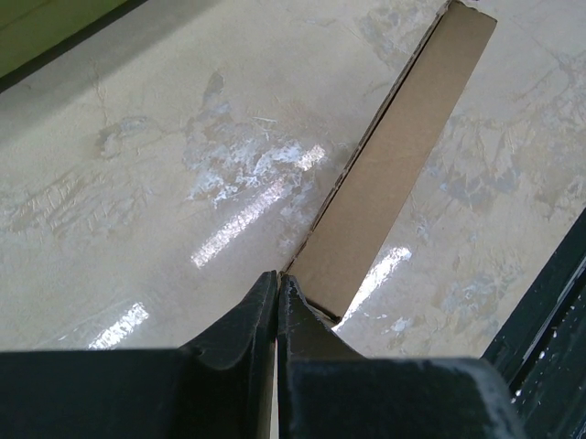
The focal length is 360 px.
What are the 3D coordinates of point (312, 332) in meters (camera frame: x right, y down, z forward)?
(0.003, 0.026, 0.085)

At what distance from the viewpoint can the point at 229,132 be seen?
30.1 centimetres

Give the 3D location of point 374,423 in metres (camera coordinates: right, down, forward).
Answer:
(0.006, 0.017, 0.030)

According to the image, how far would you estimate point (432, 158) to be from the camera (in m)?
0.335

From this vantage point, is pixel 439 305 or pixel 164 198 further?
pixel 439 305

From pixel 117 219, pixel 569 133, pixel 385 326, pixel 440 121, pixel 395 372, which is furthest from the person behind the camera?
pixel 569 133

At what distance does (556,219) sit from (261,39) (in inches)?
13.13

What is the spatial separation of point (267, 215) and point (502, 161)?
0.788ft

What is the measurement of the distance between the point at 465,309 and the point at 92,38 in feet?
1.288

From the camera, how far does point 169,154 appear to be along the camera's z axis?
0.942 feet

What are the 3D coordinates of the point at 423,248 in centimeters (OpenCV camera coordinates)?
(11.0, 2.3, 31.4)

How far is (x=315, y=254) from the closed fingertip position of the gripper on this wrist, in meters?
0.020

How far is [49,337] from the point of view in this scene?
24.5 cm

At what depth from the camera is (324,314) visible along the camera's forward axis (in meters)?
0.148

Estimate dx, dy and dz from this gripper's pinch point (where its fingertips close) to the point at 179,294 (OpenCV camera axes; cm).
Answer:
(-8.2, 2.9, 11.9)

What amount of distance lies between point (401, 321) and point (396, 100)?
0.189 m

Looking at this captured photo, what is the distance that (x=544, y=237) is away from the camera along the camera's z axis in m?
0.342

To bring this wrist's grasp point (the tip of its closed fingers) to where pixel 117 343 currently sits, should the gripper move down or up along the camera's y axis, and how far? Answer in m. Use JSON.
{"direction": "down", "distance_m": 0.062}

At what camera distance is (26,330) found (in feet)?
0.797

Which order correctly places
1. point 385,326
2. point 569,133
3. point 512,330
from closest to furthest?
point 385,326 < point 512,330 < point 569,133

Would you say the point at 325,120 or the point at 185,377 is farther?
the point at 325,120

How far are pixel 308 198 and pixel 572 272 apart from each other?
268 mm

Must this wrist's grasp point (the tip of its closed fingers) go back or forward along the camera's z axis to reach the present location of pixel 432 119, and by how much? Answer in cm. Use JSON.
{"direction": "forward", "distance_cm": 3.3}

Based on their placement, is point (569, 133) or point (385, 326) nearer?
point (385, 326)

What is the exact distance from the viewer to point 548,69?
387 millimetres

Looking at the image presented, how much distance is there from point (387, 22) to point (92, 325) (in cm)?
37.8

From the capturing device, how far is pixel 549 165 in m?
0.361
